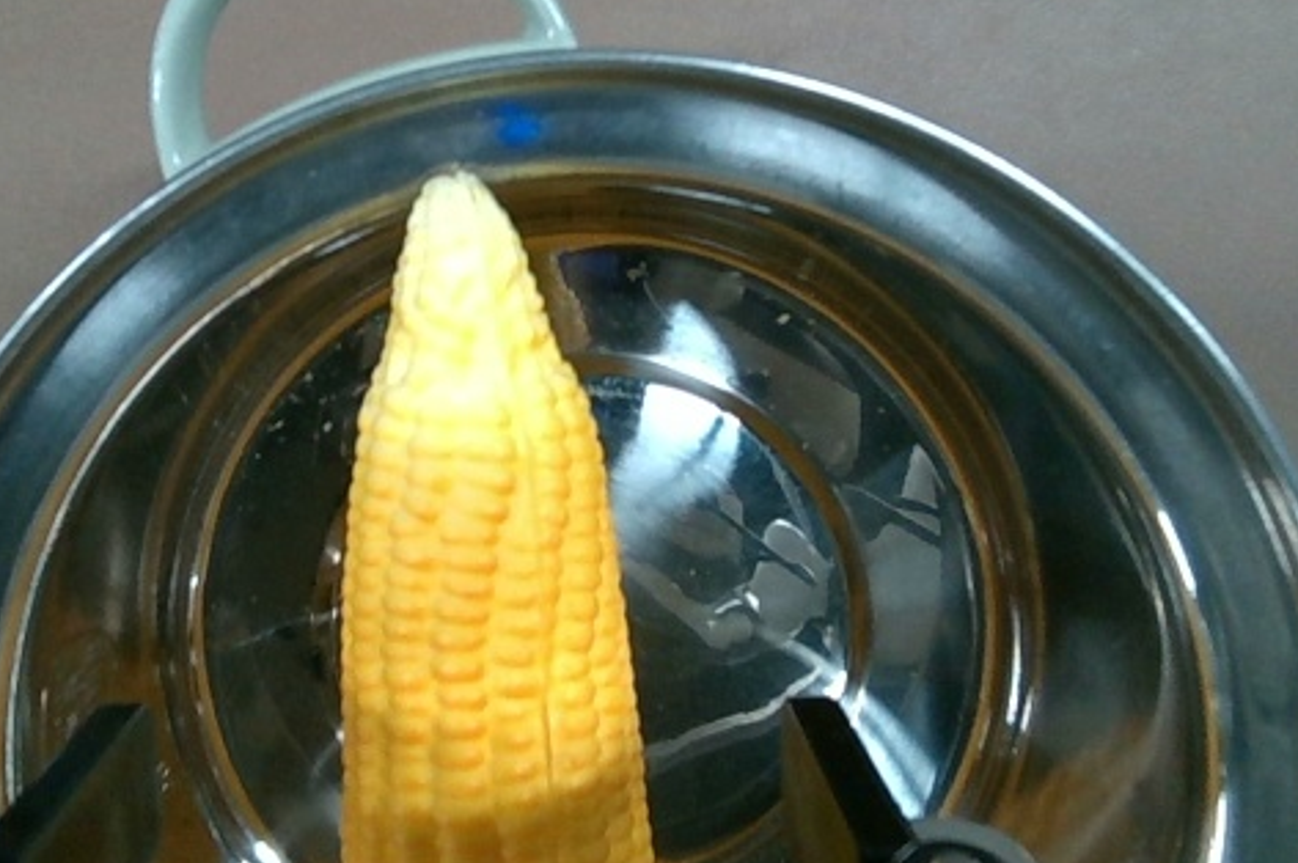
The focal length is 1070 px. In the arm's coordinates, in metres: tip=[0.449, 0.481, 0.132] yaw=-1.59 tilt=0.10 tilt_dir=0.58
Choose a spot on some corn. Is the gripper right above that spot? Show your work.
Corn: pixel (499, 858)
Going straight down, the gripper lands at: (475, 712)
Gap right in the picture: about 0.004 m
Gap up in the picture: about -0.015 m
Picture right, in the arm's axes = (cos(yaw), sin(yaw)) = (cos(-1.59), sin(-1.59)) = (-0.019, -1.000)
Picture up, in the arm's axes = (-sin(yaw), cos(yaw)) = (1.000, -0.019)
Move = gap right * picture right + gap up * picture up = 0.004 * (-0.019, -1.000) + (-0.015) * (1.000, -0.019) = (-0.015, -0.004) m
Goal = tip + move = (0.449, 0.481) + (-0.015, -0.004) = (0.434, 0.477) m
Length of the move = sqrt((-0.015)^2 + (-0.004)^2) = 0.016 m
Lined up (within 0.02 m)? 0.016 < 0.02, so yes
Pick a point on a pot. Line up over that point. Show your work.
Pot: pixel (952, 485)
Going straight down, the gripper lands at: (475, 712)
Gap right in the picture: about 0.108 m
Gap up in the picture: about 0.015 m
Picture right, in the arm's axes = (cos(yaw), sin(yaw)) = (cos(-1.59), sin(-1.59)) = (-0.019, -1.000)
Picture up, in the arm's axes = (-sin(yaw), cos(yaw)) = (1.000, -0.019)
Move = gap right * picture right + gap up * picture up = 0.108 * (-0.019, -1.000) + 0.015 * (1.000, -0.019) = (0.013, -0.108) m
Goal = tip + move = (0.449, 0.481) + (0.013, -0.108) = (0.462, 0.373) m
Length of the move = sqrt(0.013^2 + (-0.108)^2) = 0.109 m
Lined up before moving (within 0.02 m)? 0.109 >= 0.02, so no
